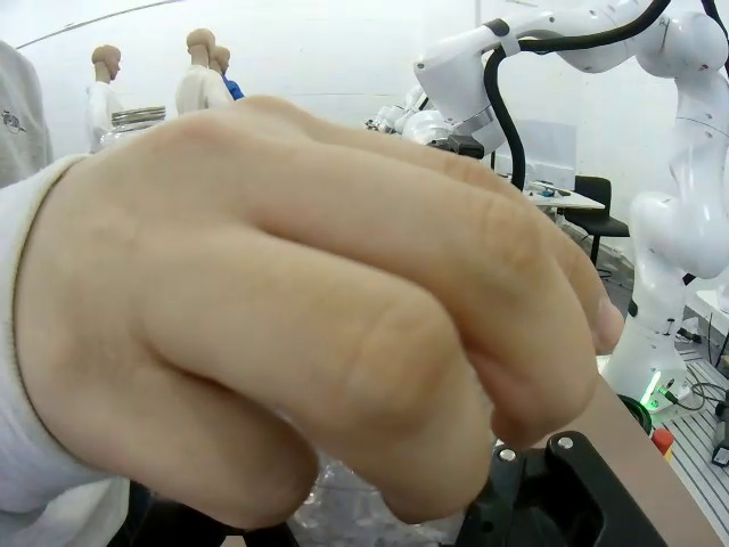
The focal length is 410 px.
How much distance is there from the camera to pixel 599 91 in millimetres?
3234

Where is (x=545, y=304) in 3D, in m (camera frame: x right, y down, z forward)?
(0.030, 0.004, 0.065)

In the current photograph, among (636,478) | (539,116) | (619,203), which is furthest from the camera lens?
(539,116)

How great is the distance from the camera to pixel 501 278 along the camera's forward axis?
0.210 feet

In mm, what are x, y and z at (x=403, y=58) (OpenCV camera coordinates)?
(348, -2027, 3382)

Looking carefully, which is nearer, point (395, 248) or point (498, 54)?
point (395, 248)

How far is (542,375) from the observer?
0.216 feet

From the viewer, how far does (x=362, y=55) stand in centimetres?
335.7

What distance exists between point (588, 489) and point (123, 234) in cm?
11.9

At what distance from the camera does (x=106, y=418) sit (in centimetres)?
6.5

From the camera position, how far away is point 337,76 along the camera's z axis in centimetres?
343.3

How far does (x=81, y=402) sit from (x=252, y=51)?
3.979 m

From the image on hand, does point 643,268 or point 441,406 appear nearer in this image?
point 441,406

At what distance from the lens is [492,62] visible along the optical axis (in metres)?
0.498

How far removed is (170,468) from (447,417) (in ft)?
0.154

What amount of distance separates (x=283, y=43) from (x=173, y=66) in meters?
1.091

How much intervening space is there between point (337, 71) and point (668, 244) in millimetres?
3480

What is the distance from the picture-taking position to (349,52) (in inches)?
131.58

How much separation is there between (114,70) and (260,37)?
1.860m

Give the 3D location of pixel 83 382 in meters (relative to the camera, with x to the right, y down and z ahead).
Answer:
(-0.054, 0.020, 0.065)

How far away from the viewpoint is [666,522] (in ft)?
1.005

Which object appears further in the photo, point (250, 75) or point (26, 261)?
point (250, 75)

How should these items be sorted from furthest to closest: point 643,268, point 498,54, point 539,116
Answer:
1. point 539,116
2. point 643,268
3. point 498,54
